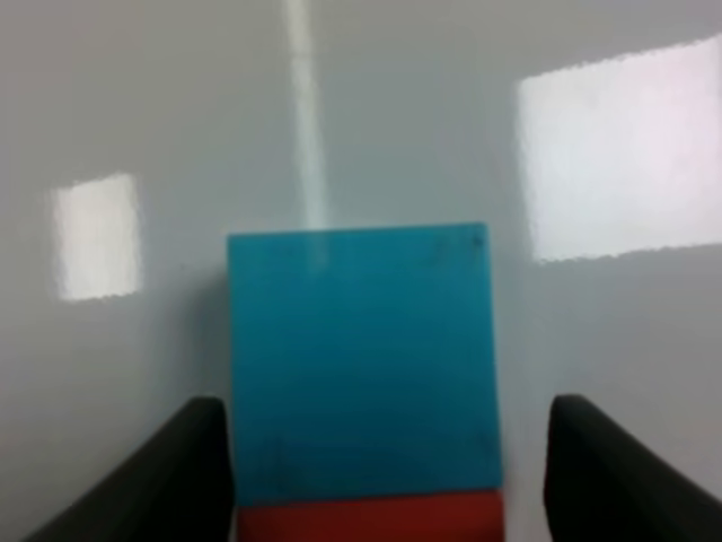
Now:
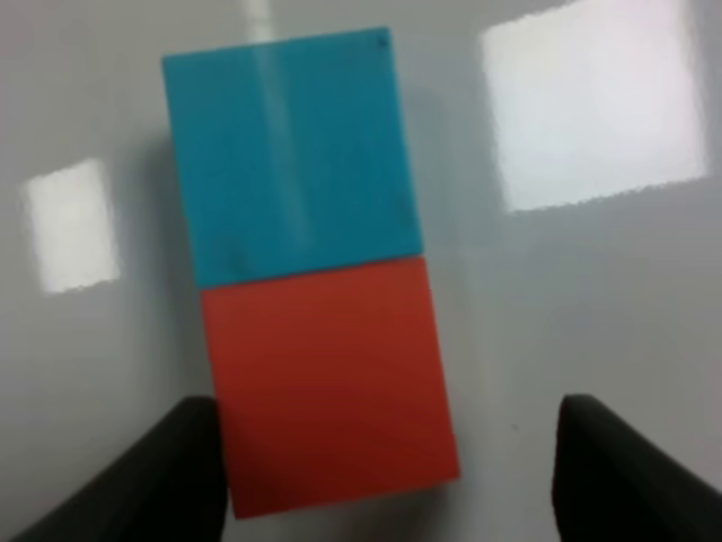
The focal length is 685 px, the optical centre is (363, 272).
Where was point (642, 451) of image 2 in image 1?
on the gripper
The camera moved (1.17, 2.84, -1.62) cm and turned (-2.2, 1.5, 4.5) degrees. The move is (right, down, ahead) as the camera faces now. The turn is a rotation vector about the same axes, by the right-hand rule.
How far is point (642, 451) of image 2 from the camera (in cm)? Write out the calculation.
In image 1: it moves with the camera, so can't triangulate
Estimated depth ≈ 9.6 cm
